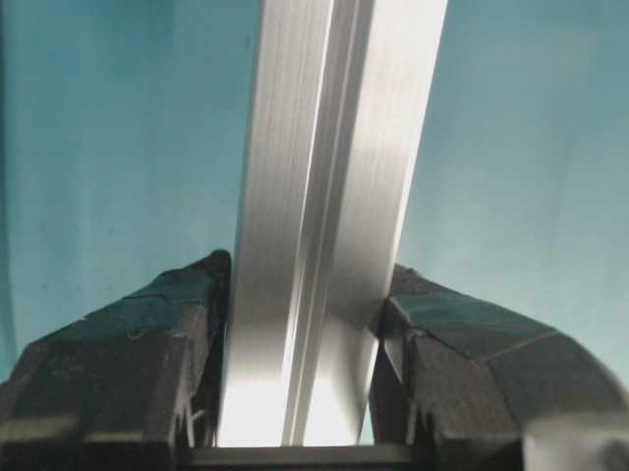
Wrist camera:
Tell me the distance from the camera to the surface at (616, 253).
Around 37.3cm.
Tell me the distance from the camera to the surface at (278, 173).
Around 11.1cm.
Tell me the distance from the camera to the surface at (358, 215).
Around 11.4cm.
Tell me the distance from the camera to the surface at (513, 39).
Around 34.4cm.
